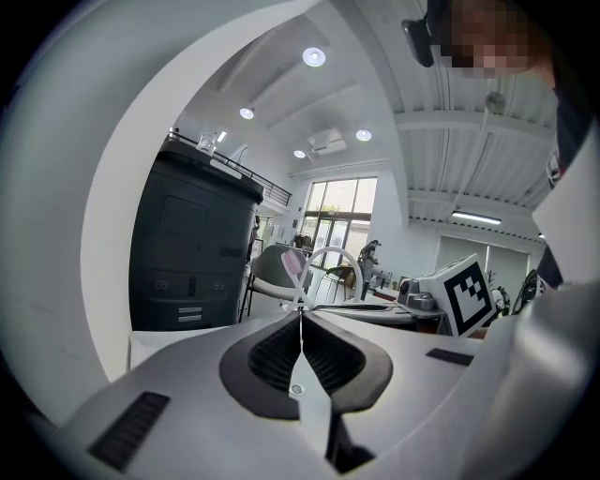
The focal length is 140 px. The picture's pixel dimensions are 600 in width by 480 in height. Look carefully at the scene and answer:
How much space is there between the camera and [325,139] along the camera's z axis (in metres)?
4.625

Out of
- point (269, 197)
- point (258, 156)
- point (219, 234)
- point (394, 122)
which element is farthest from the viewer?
point (269, 197)

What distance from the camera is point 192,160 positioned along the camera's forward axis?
1.161ft

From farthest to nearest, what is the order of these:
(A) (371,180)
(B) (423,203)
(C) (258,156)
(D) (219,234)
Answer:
(C) (258,156), (A) (371,180), (B) (423,203), (D) (219,234)

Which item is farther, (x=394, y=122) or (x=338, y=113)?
(x=338, y=113)

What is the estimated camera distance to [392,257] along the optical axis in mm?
4076

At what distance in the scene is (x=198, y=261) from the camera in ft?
1.523

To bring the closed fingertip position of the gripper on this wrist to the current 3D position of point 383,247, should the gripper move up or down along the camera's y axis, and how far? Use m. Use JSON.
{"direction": "down", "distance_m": 0.167}

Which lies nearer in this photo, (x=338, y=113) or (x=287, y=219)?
(x=338, y=113)

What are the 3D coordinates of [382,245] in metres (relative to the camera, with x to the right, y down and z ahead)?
(2.783, 0.128, 4.349)

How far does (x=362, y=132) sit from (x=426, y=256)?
4445 millimetres

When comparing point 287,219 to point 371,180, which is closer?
point 371,180

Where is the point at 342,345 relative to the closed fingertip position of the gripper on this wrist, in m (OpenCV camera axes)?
(0.015, 0.001, -0.048)

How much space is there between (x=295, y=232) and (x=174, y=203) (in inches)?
255.73

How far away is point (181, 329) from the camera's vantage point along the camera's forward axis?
0.414 m

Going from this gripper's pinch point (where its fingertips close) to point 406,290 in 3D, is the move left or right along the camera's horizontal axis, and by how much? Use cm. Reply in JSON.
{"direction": "right", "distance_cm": 12.3}

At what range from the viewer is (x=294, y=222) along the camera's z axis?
6994 mm

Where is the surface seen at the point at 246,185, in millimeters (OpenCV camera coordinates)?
(-210, -224, 522)

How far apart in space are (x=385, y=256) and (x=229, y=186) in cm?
490.0

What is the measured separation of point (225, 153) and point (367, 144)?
5.779m

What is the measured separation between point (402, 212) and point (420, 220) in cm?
123.6

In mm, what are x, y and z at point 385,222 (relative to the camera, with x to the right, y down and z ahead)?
(2955, -639, 4363)

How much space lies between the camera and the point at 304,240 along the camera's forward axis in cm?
641.8

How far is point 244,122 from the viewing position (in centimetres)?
463.9

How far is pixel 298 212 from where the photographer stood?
22.783ft

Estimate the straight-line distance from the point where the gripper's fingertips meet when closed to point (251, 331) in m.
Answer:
0.053

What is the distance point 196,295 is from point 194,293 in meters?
0.012
